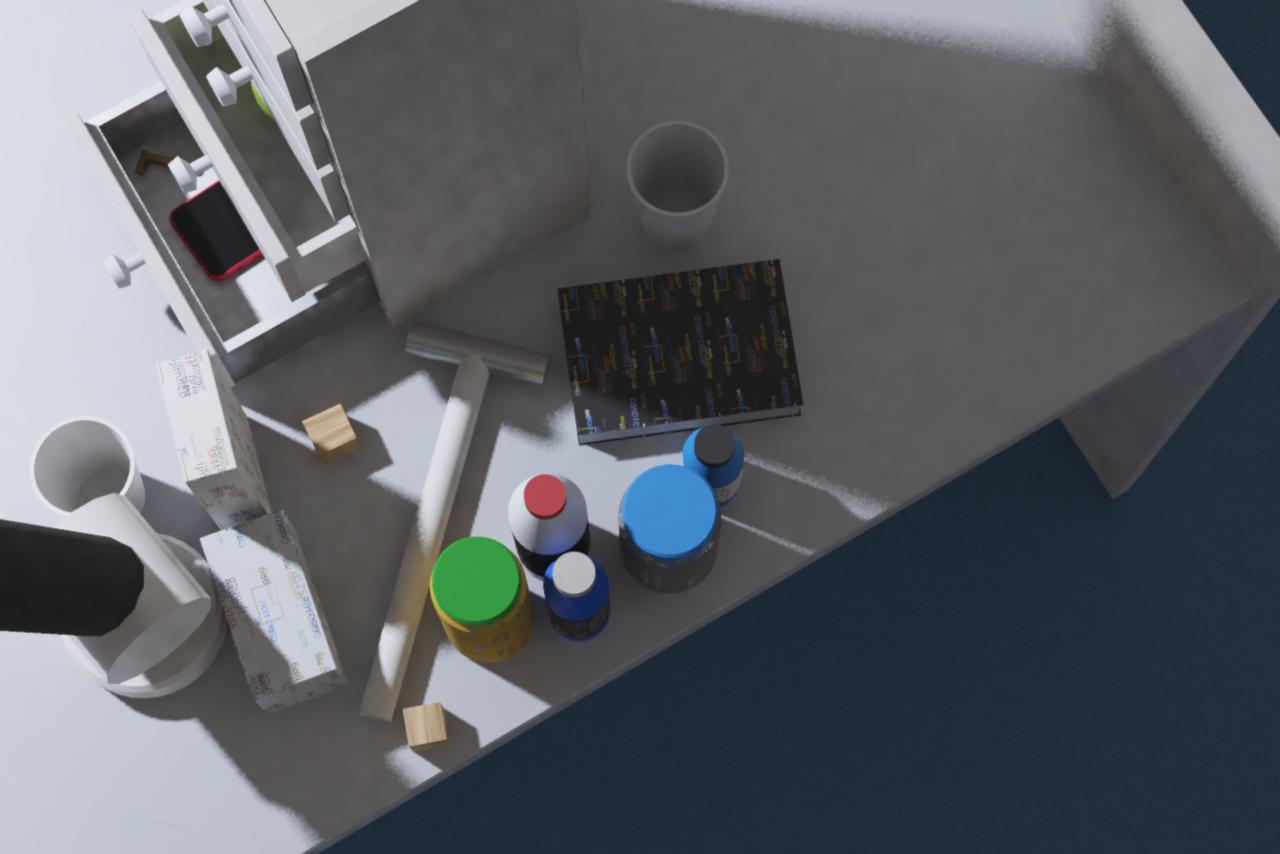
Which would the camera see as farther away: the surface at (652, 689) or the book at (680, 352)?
surface at (652, 689)
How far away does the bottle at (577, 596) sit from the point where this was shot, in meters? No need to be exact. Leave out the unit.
1.7
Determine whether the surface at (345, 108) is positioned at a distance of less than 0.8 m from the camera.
No.
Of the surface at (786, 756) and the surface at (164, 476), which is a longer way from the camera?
surface at (786, 756)
